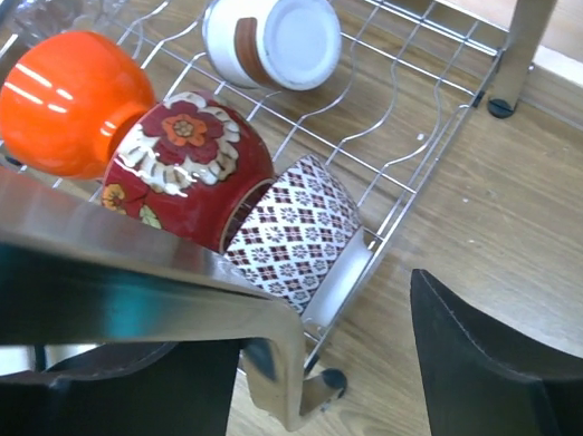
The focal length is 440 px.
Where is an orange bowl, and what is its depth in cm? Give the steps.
Pixel: (74, 94)
Endpoints: (27, 163), (114, 44)
Size in pixels = √((114 - 27)² + (163 - 44)²) = 147 px
True size ≈ 10.1 cm
Depth = focal length × true size / size in pixels = 440 × 10.1 / 147 = 30.2 cm
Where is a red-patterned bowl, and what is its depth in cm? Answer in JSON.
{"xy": [191, 170], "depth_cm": 23.6}
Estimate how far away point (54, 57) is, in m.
0.279
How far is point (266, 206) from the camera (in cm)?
21.7
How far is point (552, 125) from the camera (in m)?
0.349
